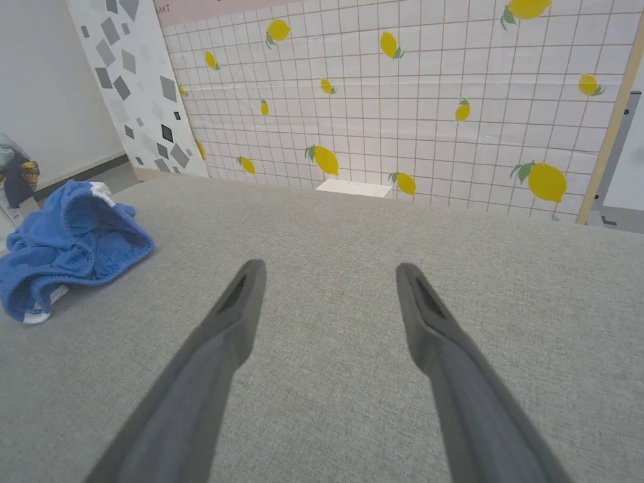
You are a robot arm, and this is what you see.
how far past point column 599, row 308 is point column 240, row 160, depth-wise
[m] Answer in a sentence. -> How much farther point column 240, row 160 is than point column 599, row 308 from the camera: 0.979 metres.
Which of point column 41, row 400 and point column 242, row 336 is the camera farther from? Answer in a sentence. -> Ranking point column 41, row 400 and point column 242, row 336 by depth, the farther comes out as point column 41, row 400.
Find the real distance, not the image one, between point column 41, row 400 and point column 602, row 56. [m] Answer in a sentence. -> Between point column 41, row 400 and point column 602, row 56, the distance is 0.936 metres.
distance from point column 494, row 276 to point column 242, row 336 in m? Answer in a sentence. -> Between point column 494, row 276 and point column 242, row 336, the distance is 0.261 metres.
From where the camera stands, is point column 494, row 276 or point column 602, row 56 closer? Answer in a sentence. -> In this photo, of point column 494, row 276 and point column 602, row 56, the one closer to the camera is point column 494, row 276.
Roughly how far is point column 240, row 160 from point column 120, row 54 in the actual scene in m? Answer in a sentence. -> A straight line from point column 240, row 160 to point column 120, row 54 would be 0.621 metres long.
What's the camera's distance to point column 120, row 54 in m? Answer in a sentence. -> The distance from the camera to point column 120, row 54 is 1.226 metres.
